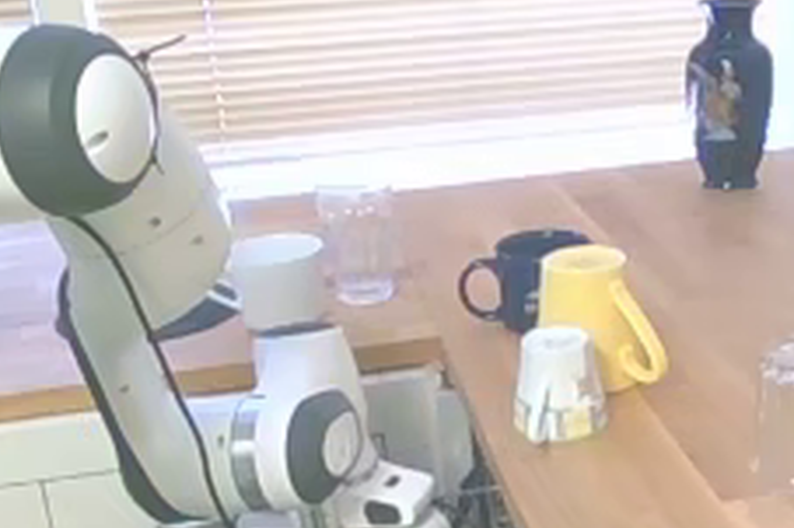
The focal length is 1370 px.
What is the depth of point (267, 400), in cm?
105.8
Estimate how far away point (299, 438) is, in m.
1.036
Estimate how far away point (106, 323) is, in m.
0.933
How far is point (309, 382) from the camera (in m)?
1.082
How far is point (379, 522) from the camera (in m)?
1.150
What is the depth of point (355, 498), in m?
1.145
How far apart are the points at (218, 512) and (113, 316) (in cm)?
21.5
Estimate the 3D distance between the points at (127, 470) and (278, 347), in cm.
15.1
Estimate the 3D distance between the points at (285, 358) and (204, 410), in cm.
7.6
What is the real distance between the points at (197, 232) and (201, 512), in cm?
28.2
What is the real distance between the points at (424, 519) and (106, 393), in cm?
29.5
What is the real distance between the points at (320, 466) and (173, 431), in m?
0.119
